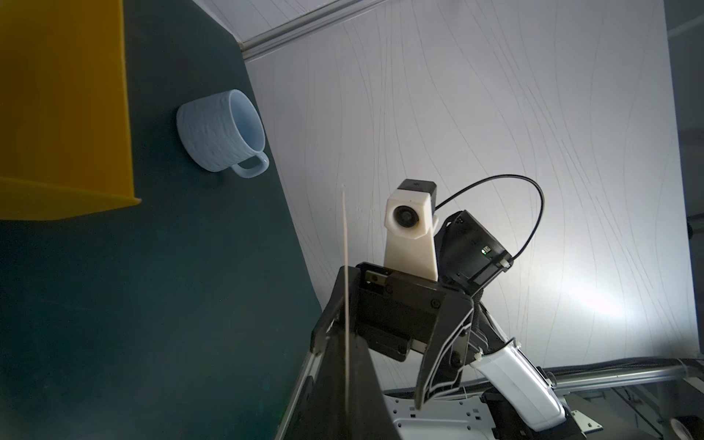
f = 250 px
**closer to camera: the pale blue ribbed mug seen at (x=221, y=129) or the spot at (x=66, y=415)? Answer in a sentence.**
Comparing the pale blue ribbed mug seen at (x=221, y=129) and the spot at (x=66, y=415), the smaller distance from the camera belongs to the spot at (x=66, y=415).

**Quick one: depth of the spot at (x=204, y=353)? Tell me briefly.**
The camera depth at the spot at (x=204, y=353) is 30.3 cm.

**Depth to the spot at (x=458, y=118), please. Answer in a sentence.**
From the viewpoint of this photo, the spot at (x=458, y=118) is 61.8 cm away.

**From the camera's point of view, is the spot at (x=193, y=425) more than 39 cm away? Yes or no?**
no

**Who's farther from the camera here, the spot at (x=180, y=360) or the spot at (x=609, y=215)? Answer in a sentence.**
In terms of distance to the camera, between the spot at (x=180, y=360) and the spot at (x=609, y=215) the larger belongs to the spot at (x=609, y=215).

**Looking at this photo, what's the depth of the spot at (x=261, y=25)? Tell me briefly.**
The camera depth at the spot at (x=261, y=25) is 58.2 cm.

**Can you estimate how far the spot at (x=458, y=118) is from the pale blue ribbed mug seen at (x=221, y=129)? Answer in a sentence.**
Between the pale blue ribbed mug seen at (x=221, y=129) and the spot at (x=458, y=118), the distance is 54.3 cm.

**Distance of the spot at (x=204, y=353) relative to the spot at (x=180, y=360)? Answer in a sentence.**
Taking depth into account, the spot at (x=180, y=360) and the spot at (x=204, y=353) are 3.4 cm apart.

